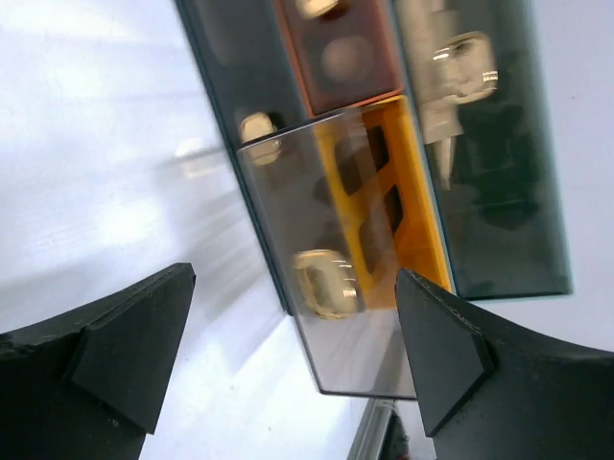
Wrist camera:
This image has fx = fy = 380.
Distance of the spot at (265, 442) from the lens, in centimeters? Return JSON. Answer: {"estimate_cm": 30.8}
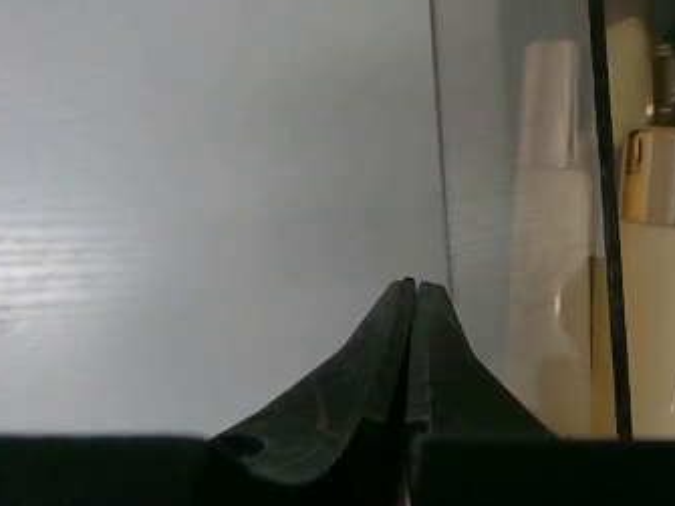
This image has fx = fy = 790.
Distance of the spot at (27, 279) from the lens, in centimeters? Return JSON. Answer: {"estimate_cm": 31.7}
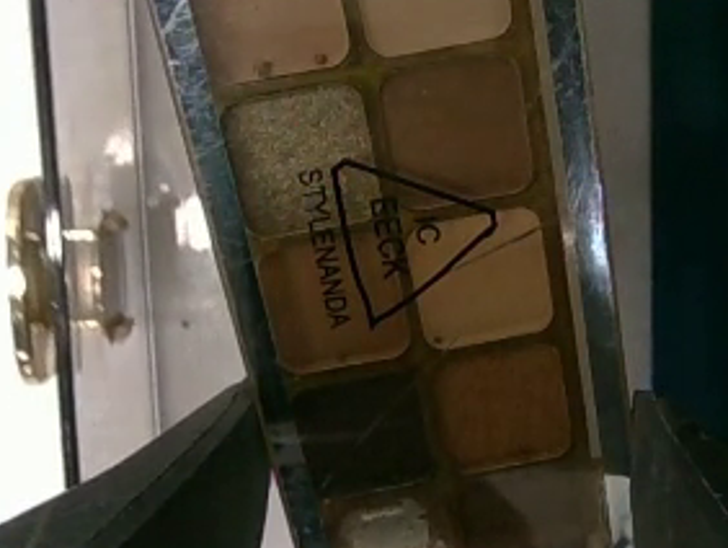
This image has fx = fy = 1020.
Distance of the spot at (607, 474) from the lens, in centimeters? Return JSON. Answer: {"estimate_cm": 14.2}
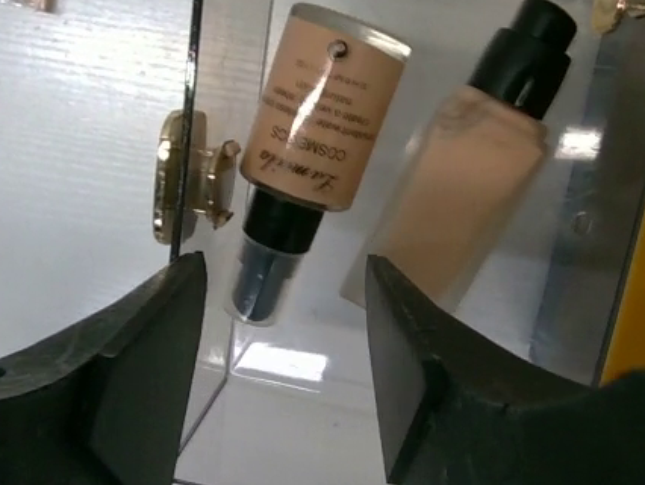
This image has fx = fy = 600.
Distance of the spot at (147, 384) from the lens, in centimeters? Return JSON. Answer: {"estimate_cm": 9.9}
